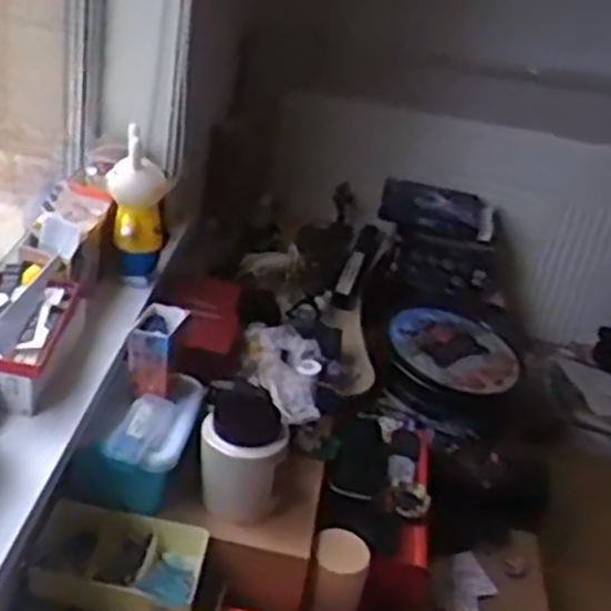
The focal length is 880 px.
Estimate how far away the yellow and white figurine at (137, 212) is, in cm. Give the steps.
Endpoints: (130, 123), (149, 279)
Real size: about 21.7 cm
Size in the image = sqrt((149 - 130)^2 + (279 - 123)^2) = 157 px
Depth = focal length * real size / size in the image = 880 * 21.7 / 157 = 121.6 cm
